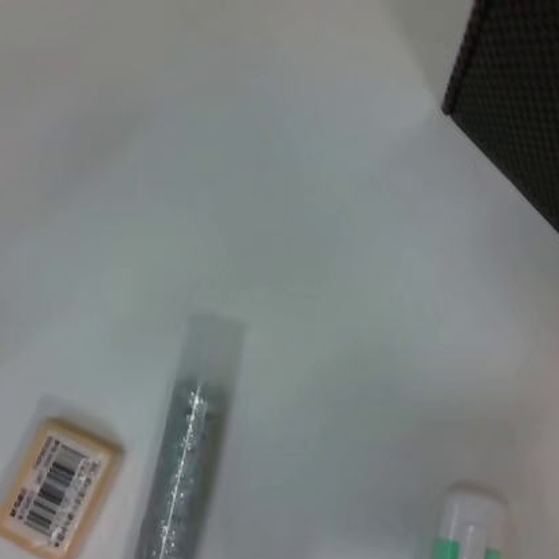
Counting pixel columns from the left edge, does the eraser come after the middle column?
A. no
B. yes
A. no

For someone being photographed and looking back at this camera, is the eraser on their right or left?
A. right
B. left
A. right

